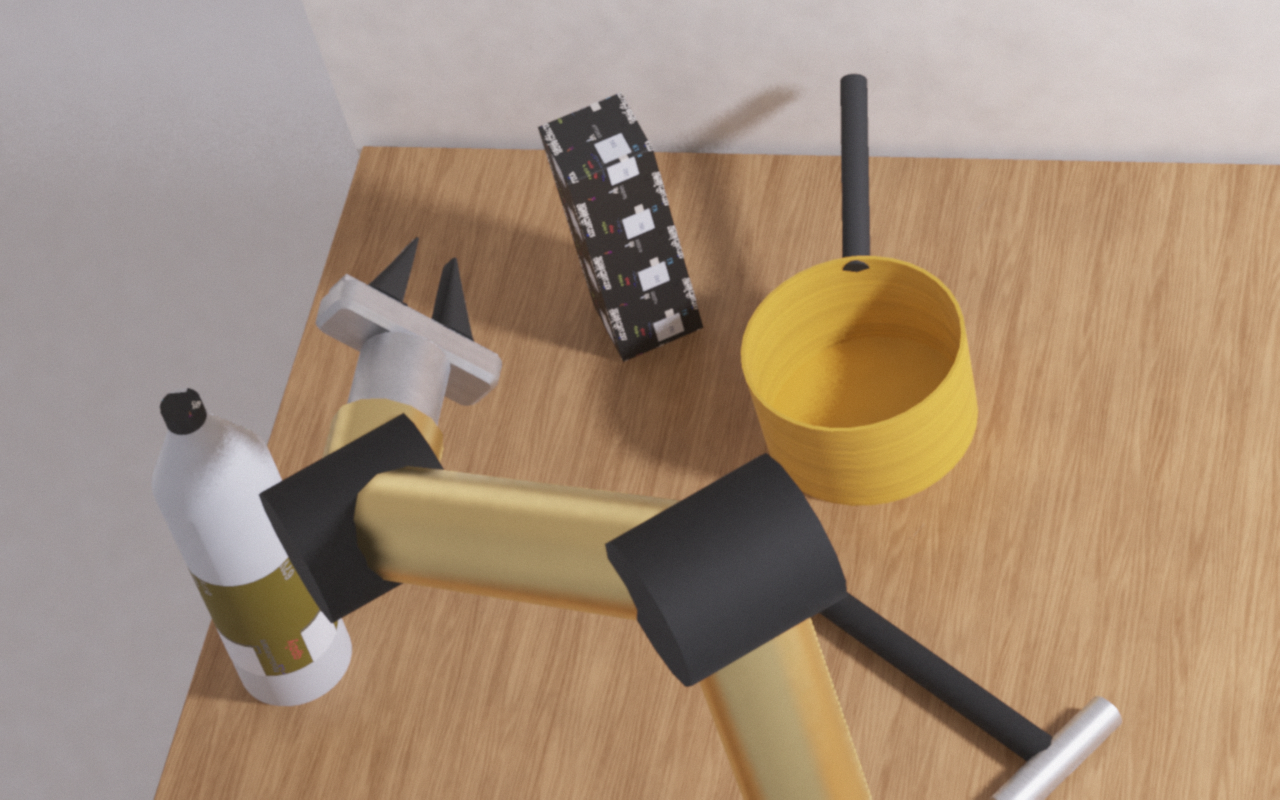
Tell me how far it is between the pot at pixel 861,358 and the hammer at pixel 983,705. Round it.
Going straight from the pot at pixel 861,358 to the hammer at pixel 983,705 covers 0.4 metres.
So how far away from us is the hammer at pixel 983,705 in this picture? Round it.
In camera coordinates, the hammer at pixel 983,705 has a depth of 2.8 metres.
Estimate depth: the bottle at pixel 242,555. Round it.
The distance from the camera to the bottle at pixel 242,555 comes out to 2.8 metres.
